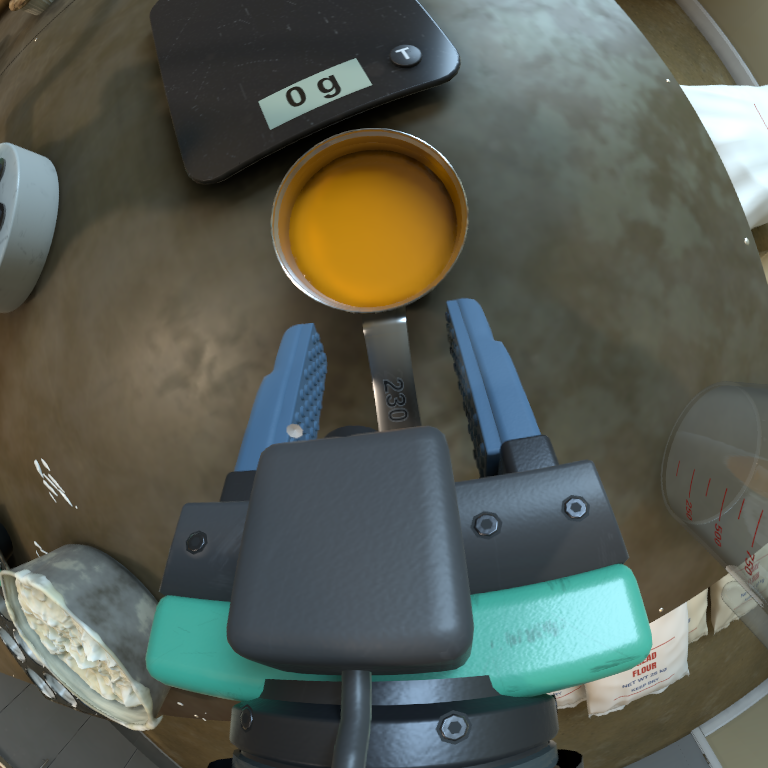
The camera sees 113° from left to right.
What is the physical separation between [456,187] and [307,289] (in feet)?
0.240

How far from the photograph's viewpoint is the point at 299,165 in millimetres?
144

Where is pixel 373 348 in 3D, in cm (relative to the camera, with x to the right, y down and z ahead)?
(-0.4, -1.4, 15.0)

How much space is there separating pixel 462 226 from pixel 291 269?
2.79 inches

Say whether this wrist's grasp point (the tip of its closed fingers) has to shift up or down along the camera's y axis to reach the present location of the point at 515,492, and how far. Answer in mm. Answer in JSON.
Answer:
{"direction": "down", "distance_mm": 34}

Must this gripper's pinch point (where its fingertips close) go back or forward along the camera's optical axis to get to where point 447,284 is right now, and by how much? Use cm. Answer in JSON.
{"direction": "forward", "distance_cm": 6.6}

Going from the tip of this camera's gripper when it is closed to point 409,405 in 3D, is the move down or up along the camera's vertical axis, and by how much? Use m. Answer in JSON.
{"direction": "down", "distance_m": 0.025}

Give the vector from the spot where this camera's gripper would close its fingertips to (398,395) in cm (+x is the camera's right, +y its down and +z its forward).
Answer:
(0.6, 2.1, 2.4)

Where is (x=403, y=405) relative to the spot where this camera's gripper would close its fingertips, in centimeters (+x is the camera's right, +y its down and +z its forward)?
(0.8, 2.5, 2.5)

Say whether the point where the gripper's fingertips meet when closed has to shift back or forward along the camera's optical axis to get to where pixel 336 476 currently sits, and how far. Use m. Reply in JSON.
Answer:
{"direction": "back", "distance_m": 0.082}

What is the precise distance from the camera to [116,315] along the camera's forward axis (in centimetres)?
21.2

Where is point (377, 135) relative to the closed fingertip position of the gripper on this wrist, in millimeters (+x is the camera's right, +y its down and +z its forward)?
(-3, -88, 13)

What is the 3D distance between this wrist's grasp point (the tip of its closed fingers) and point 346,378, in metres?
0.081

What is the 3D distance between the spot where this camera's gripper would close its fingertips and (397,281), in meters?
0.043

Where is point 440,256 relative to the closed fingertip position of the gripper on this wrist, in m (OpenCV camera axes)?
(0.024, -0.037, 0.030)

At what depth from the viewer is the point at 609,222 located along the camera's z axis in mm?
180

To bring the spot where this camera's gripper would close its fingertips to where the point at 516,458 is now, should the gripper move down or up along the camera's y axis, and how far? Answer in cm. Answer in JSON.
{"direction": "down", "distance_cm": 3.1}

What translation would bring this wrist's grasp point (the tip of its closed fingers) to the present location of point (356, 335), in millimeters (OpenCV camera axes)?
(-14, -8, 74)

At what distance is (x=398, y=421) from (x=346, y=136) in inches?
4.79

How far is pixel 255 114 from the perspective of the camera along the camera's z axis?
0.563 feet
